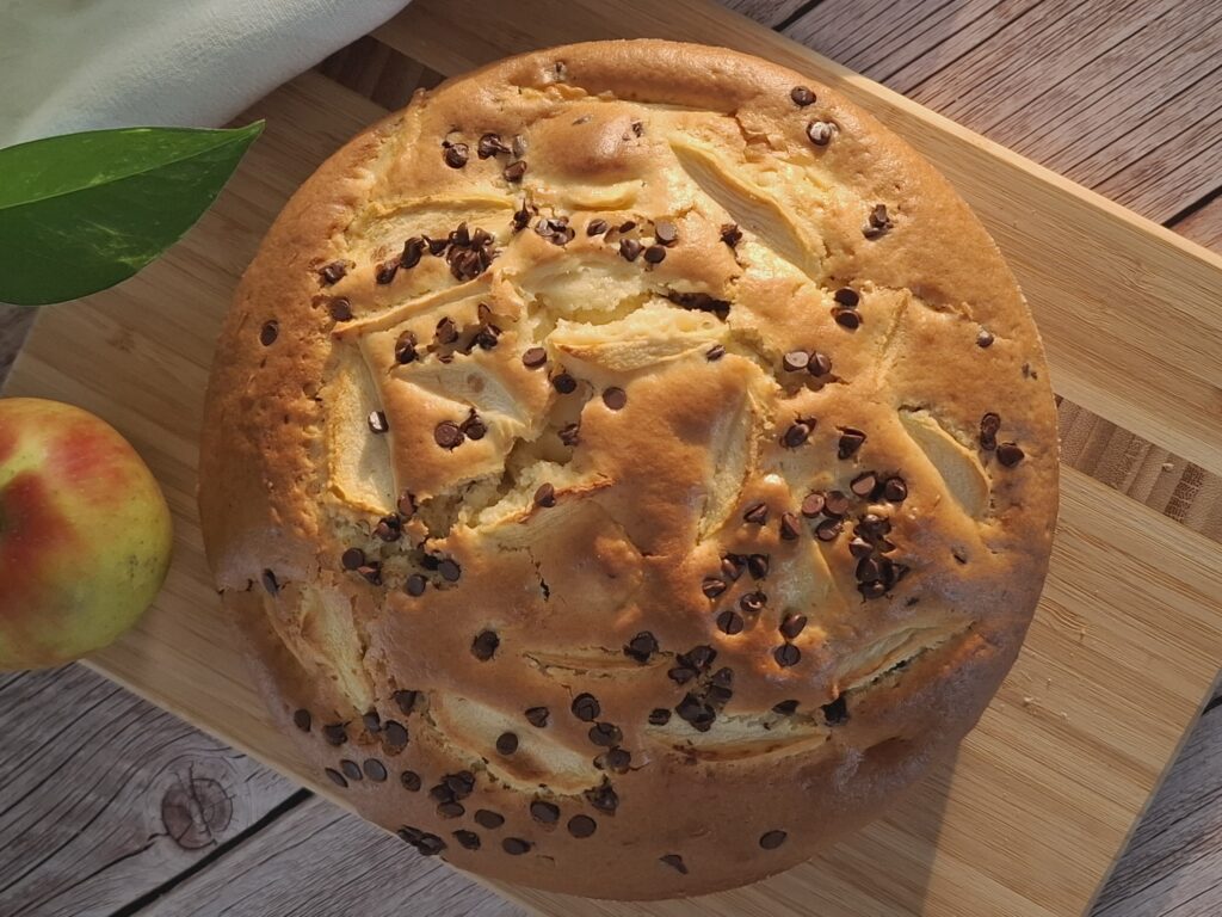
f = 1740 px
**How far into the scene is the golden brown cake crust @ column 628, row 468, counting from the camera? Answer in mm.**
The distance between the lens and the golden brown cake crust @ column 628, row 468 is 463 mm.

**What's the length of the vector from pixel column 444, row 519 to the golden brown cake crust @ column 628, row 468? Answer in mm.**
As the crow flies, pixel column 444, row 519 to the golden brown cake crust @ column 628, row 468 is 54 mm.

**How far is pixel column 1168, row 233 from me, looking through this camera? Answer in mm.**
The distance between the camera and pixel column 1168, row 233 comes out to 540 mm.

**How far off is pixel column 421, row 527 from whoever took this picture? Answer in mm.**
The depth of pixel column 421, row 527 is 471 mm.

**From this vantage point, how far off is pixel column 444, row 519? Answer in mm.**
The camera is separated from pixel column 444, row 519 by 476 mm.

